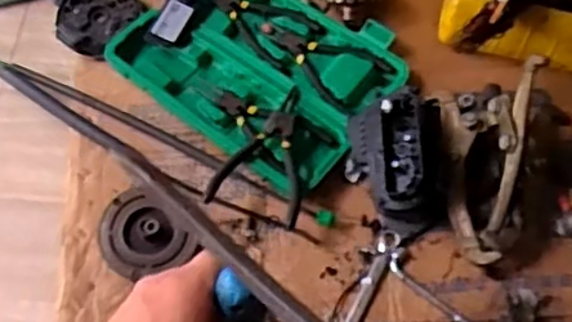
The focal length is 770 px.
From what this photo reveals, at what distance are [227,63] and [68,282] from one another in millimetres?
303

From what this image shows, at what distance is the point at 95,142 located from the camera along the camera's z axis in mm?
833

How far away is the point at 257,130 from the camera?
84.6cm

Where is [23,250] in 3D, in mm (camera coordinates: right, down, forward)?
(-281, 96, 814)

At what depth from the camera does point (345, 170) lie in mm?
818

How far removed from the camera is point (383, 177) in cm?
77.5

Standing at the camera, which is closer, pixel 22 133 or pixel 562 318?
pixel 562 318

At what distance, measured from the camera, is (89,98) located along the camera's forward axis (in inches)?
35.34

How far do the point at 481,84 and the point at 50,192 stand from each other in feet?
1.637

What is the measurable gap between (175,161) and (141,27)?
0.578 ft

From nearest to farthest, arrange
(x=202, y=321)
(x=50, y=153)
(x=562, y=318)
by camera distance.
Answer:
(x=202, y=321)
(x=562, y=318)
(x=50, y=153)

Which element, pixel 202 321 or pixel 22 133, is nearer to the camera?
pixel 202 321

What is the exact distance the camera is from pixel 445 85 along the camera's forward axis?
88.5 cm

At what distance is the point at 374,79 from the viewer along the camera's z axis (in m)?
0.883

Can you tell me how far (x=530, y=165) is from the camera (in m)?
0.805

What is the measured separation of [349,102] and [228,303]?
0.492 m

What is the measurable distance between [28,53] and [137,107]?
0.546ft

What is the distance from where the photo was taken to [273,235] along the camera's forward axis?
807mm

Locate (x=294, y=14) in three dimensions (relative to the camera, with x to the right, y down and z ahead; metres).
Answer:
(0.010, -0.179, 0.928)

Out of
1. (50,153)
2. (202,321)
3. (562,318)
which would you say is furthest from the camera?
(50,153)

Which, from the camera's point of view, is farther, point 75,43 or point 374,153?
point 75,43

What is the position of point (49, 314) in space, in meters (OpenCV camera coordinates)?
(-0.235, 0.153, 0.760)

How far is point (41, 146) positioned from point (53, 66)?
0.352 feet
